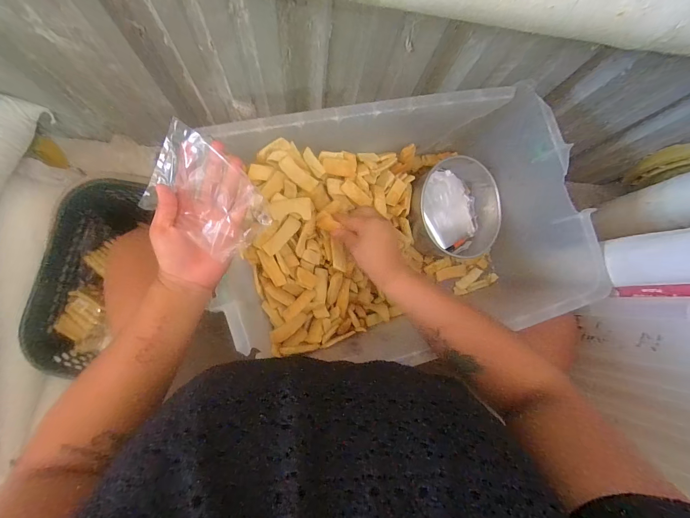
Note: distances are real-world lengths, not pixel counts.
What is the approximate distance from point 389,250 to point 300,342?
0.189m

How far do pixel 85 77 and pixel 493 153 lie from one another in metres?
0.678

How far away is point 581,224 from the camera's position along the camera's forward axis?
43.3cm

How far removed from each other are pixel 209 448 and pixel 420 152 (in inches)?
20.14

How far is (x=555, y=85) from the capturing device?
493mm

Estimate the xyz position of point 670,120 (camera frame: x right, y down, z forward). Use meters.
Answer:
(0.566, -0.241, 0.558)

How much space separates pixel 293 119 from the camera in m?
0.397

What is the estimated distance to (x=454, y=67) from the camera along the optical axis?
472 mm

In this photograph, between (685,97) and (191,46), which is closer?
(191,46)

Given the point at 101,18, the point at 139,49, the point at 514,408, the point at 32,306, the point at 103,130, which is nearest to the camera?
the point at 514,408

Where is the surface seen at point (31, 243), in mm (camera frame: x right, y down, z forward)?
(-602, -30, 616)

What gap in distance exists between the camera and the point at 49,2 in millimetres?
373

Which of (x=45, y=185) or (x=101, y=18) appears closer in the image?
(x=101, y=18)

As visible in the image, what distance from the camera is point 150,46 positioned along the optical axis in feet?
1.523

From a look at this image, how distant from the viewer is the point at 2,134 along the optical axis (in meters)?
0.567

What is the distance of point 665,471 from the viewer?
391 millimetres

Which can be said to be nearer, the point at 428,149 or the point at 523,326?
the point at 523,326

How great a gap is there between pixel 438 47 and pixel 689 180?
22.46 inches

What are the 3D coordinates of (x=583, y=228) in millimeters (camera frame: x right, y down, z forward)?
(320, -41, 432)

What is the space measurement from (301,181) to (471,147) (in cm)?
31.9

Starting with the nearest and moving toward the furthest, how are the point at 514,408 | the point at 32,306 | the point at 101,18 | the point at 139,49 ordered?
the point at 514,408 → the point at 101,18 → the point at 139,49 → the point at 32,306

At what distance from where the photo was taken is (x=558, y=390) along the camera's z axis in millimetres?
275

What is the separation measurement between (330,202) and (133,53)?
356mm
